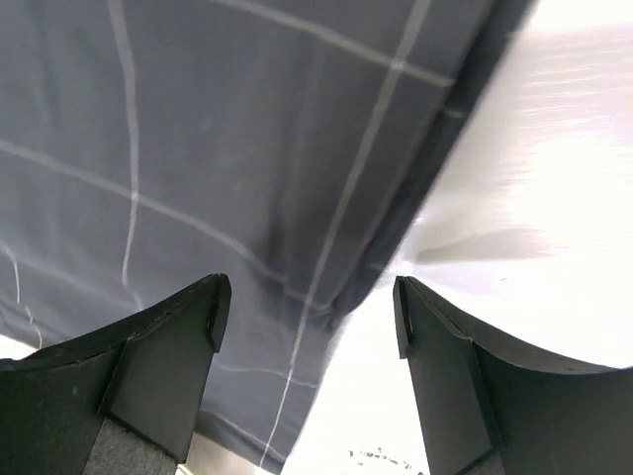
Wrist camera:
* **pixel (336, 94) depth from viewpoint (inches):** 4.8
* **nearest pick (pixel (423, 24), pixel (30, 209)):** pixel (423, 24)
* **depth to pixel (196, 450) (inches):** 12.8
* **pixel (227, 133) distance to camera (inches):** 5.6
